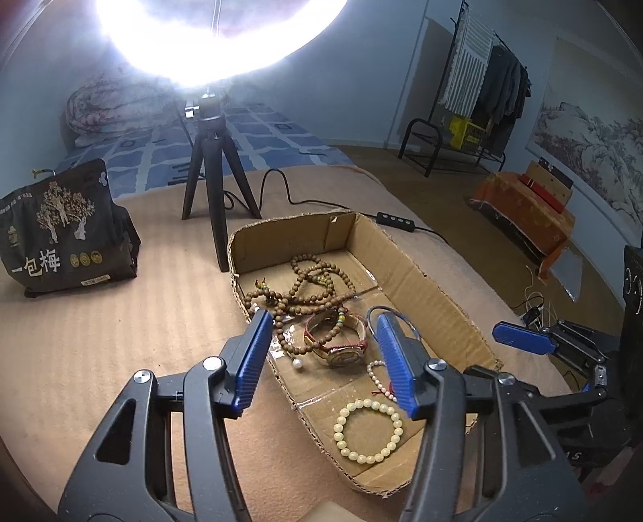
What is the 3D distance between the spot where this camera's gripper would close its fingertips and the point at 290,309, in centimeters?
11.4

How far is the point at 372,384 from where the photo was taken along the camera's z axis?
0.201m

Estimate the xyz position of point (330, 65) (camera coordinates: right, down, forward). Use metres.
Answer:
(0.047, -1.242, 1.278)

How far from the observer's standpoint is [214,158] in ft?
0.777

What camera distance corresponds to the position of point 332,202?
438 millimetres

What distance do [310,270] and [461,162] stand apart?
8.769 ft

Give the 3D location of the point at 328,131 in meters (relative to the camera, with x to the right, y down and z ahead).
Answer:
(0.038, -0.899, 1.661)

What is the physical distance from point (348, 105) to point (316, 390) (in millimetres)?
1834

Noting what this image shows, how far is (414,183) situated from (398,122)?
0.754m

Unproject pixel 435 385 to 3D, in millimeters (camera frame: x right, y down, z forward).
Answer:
(38, 44, 69)

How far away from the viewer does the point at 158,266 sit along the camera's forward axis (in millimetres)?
259

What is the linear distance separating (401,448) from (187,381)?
0.614 feet

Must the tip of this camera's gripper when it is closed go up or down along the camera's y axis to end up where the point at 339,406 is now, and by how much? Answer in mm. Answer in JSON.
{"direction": "down", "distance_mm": 94}

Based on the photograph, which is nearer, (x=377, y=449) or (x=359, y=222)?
(x=377, y=449)

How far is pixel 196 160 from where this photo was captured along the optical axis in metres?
0.263

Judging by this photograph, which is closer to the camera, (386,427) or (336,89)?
(386,427)

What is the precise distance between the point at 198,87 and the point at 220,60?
4.0 cm

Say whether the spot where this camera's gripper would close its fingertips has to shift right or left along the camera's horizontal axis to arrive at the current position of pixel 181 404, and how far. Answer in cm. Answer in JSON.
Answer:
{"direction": "left", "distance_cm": 4.8}

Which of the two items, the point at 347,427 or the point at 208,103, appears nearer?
the point at 347,427

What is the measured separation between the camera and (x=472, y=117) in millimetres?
1695

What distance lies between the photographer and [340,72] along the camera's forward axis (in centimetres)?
134.5

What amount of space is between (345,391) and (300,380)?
0.041 meters

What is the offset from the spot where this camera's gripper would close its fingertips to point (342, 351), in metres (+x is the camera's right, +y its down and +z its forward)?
(0.017, 0.046, 0.066)

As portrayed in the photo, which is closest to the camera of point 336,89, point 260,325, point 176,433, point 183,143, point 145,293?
point 260,325

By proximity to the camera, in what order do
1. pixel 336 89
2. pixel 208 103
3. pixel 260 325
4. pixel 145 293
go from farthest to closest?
pixel 336 89 > pixel 145 293 > pixel 208 103 > pixel 260 325

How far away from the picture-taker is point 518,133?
2019mm

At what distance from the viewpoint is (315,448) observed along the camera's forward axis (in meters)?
0.154
